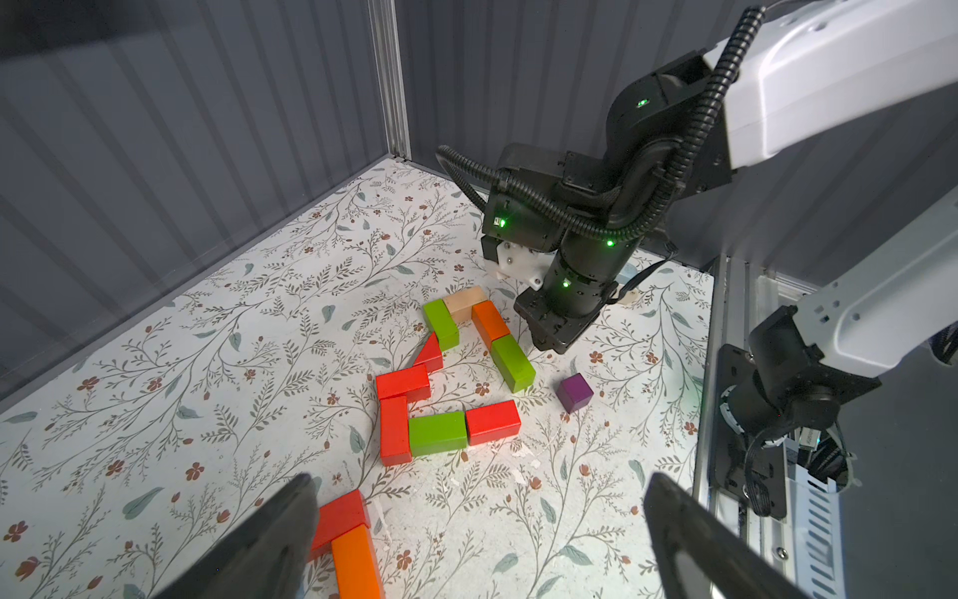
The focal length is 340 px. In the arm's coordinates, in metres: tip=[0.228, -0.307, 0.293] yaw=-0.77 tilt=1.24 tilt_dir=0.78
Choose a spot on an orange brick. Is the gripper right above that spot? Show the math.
Orange brick: pixel (489, 321)
Where the gripper would land: (466, 594)
Offset right in the image ~ 0.026 m
Offset up in the image ~ 0.266 m
Image right, in the arm's axes = (cos(yaw), sin(yaw)) = (cos(-0.77), sin(-0.77)) = (0.718, -0.696)
Image up, in the arm's axes = (-sin(yaw), cos(yaw)) = (0.696, 0.718)
Move = offset right * image right + offset up * image up = 0.026 * (0.718, -0.696) + 0.266 * (0.696, 0.718) = (0.204, 0.173) m
Target = tip + move = (0.228, -0.307) + (0.204, 0.173) = (0.432, -0.134) m
Length of the move = sqrt(0.204**2 + 0.173**2) = 0.267 m
Lined up (within 0.02 m)? 0.267 >= 0.02, so no
